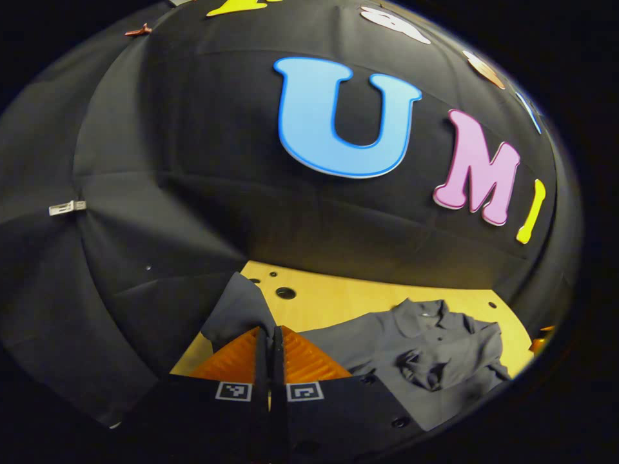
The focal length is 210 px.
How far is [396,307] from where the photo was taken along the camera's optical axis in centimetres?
51.3

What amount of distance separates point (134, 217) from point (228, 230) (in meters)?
0.267

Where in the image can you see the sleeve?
(238, 310)

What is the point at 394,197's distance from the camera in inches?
18.07

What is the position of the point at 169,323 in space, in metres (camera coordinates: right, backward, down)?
(-0.443, -0.500, 0.346)

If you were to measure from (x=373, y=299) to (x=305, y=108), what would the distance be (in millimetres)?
568

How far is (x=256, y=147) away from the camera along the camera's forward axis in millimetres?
396

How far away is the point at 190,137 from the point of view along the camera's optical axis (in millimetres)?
371

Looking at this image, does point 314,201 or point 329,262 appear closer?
point 314,201

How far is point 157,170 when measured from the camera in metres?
0.394

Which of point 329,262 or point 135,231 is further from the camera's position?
point 329,262

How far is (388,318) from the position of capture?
0.471 meters

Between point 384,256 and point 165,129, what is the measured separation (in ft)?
2.274

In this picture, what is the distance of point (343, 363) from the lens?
0.313 meters

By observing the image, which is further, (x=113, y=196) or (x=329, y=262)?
(x=329, y=262)

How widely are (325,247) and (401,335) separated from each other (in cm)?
33.6

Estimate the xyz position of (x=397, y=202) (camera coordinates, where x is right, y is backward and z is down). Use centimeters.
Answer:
(21.6, -46.6, -8.0)

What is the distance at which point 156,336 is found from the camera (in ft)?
1.519
